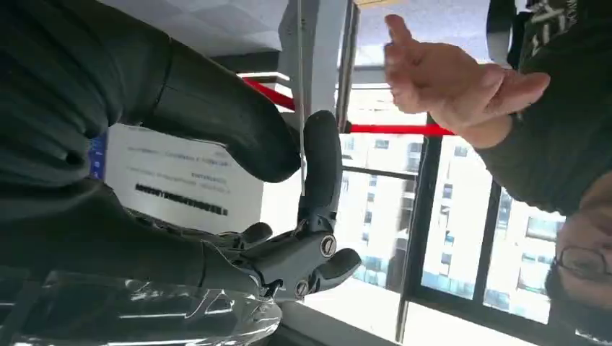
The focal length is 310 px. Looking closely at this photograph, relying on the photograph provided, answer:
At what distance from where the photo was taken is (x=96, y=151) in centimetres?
522.3

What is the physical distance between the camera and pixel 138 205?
180.01 inches
